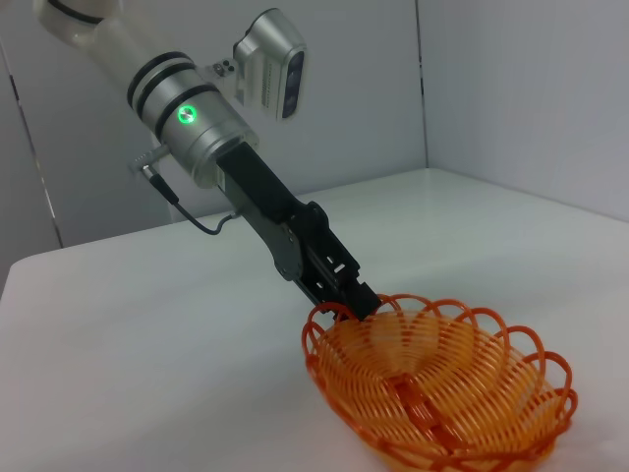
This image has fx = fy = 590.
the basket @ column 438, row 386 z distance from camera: 34.9 cm.
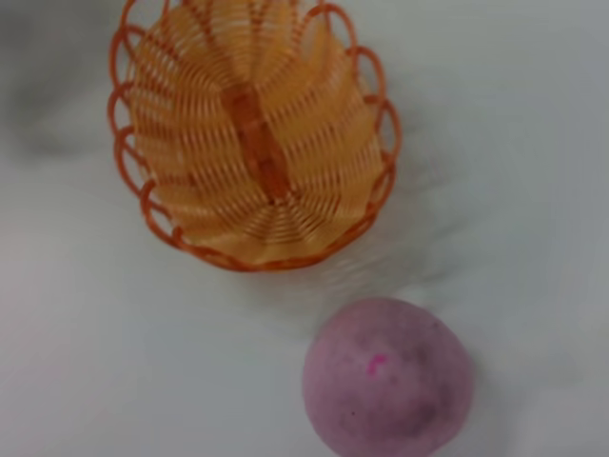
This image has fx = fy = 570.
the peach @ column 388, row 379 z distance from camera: 20.1 cm.
